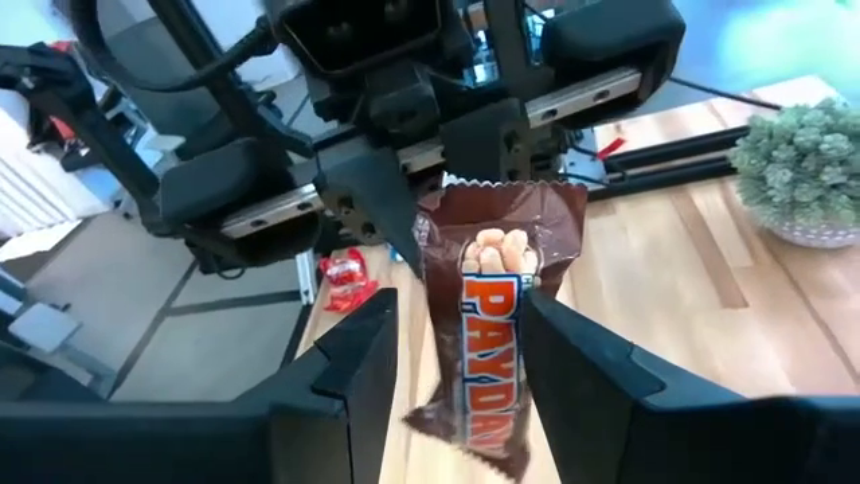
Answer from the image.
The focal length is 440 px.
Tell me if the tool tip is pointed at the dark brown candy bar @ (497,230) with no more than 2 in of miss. yes
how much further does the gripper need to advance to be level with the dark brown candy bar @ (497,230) 0.011 m
